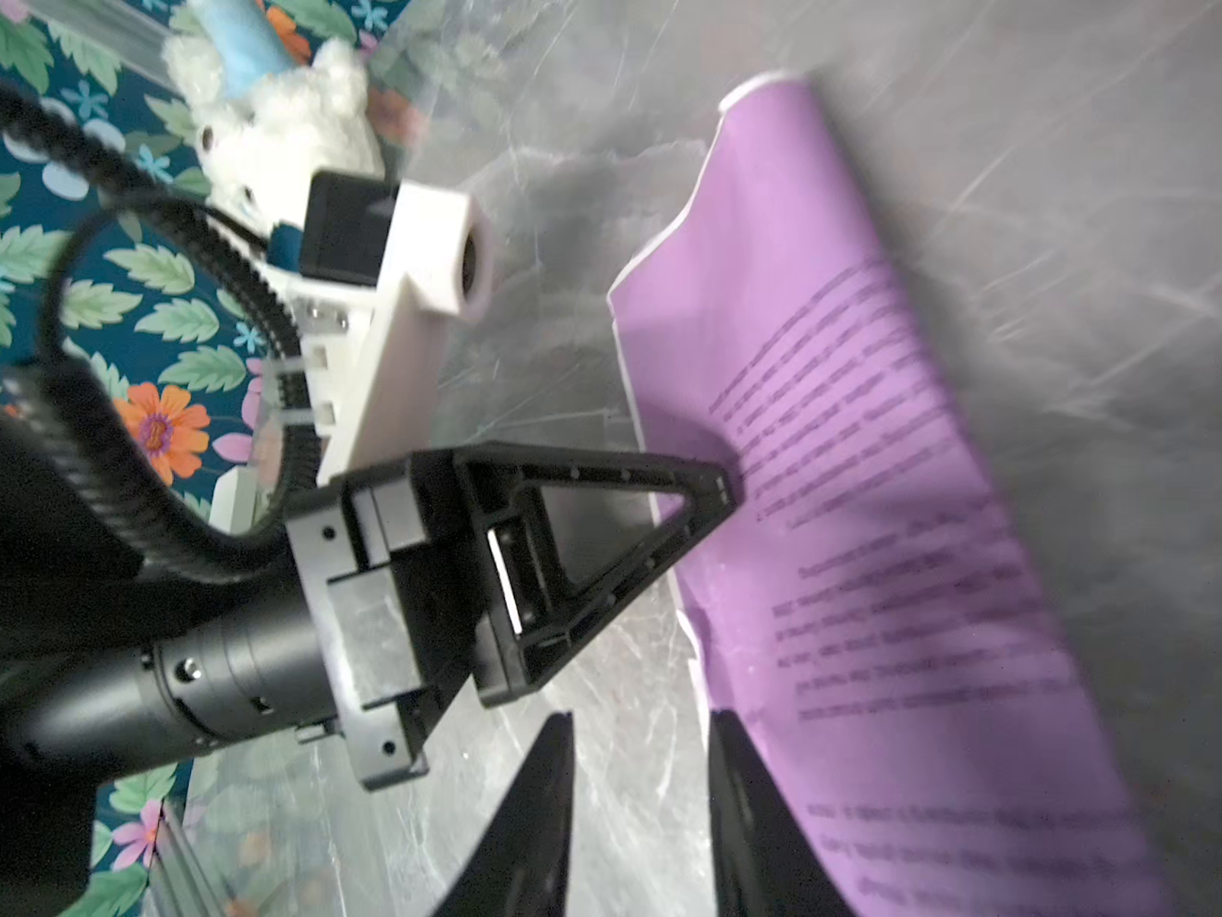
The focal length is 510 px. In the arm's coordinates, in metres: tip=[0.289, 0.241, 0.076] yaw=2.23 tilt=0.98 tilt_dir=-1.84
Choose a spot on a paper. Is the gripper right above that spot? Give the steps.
Paper: at (870, 491)
Where the gripper would land: (782, 694)
Gap right in the image ≈ 0.031 m
Gap up in the image ≈ 0.048 m
Image right, in the arm's axes = (cos(yaw), sin(yaw)) = (cos(2.23), sin(2.23)) = (-0.612, 0.790)
Image up, in the arm's axes = (-sin(yaw), cos(yaw)) = (-0.790, -0.612)
Move = gap right * image right + gap up * image up = 0.031 * (-0.612, 0.790) + 0.048 * (-0.790, -0.612) = (-0.057, -0.005) m
New position = tip + move = (0.289, 0.241) + (-0.057, -0.005) = (0.232, 0.236) m
Length of the move = sqrt((-0.057)^2 + (-0.005)^2) = 0.057 m
Lined up (within 0.02 m)? 0.057 >= 0.02, so no
